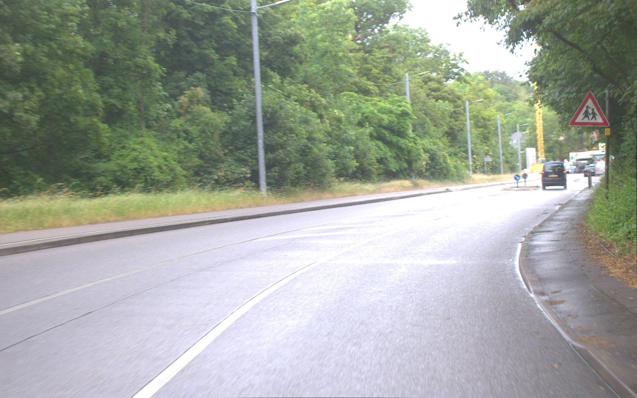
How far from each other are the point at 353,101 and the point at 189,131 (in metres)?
31.2

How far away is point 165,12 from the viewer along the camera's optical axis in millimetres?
49972

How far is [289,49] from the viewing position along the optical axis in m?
57.1

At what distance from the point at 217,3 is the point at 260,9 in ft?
9.53

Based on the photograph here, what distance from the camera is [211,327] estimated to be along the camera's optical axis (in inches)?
451

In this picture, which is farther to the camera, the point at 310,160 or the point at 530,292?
the point at 310,160

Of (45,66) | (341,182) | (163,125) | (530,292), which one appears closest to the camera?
(530,292)

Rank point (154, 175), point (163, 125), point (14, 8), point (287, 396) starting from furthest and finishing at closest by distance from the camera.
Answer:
point (163, 125)
point (154, 175)
point (14, 8)
point (287, 396)

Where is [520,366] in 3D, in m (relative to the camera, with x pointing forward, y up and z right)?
(9.38, -1.40, 1.69)

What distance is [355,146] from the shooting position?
67365mm

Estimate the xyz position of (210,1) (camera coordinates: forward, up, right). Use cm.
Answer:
(5171, 874, -480)

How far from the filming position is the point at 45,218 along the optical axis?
29138mm

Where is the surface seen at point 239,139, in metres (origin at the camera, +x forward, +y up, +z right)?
(49.77, 2.43, -3.35)

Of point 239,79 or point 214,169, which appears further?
point 239,79

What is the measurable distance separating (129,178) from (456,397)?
117 ft

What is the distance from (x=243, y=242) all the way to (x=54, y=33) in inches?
686

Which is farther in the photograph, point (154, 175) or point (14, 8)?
point (154, 175)

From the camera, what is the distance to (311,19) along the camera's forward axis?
69.8 metres

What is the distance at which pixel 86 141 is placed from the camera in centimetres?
4157

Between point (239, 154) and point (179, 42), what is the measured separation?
5.51 m

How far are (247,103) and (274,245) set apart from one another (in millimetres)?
28333

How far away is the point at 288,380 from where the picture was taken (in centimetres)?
854

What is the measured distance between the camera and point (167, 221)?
32015 mm
